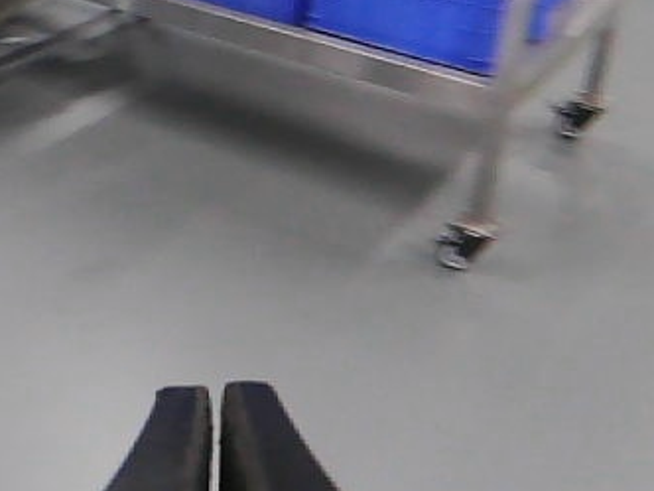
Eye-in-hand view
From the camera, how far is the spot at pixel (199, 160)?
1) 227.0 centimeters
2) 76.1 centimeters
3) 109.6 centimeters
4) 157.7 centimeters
1) 227.0 centimeters
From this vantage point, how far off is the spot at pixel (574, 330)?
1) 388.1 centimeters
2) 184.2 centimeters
2) 184.2 centimeters
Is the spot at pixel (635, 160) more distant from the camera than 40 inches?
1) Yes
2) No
1) Yes
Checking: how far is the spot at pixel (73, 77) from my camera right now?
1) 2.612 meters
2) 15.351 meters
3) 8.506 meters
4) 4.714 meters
1) 2.612 meters
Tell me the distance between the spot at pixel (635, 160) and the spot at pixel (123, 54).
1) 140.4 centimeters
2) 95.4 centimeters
1) 140.4 centimeters
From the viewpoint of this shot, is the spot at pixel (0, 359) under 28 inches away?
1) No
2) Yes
1) No
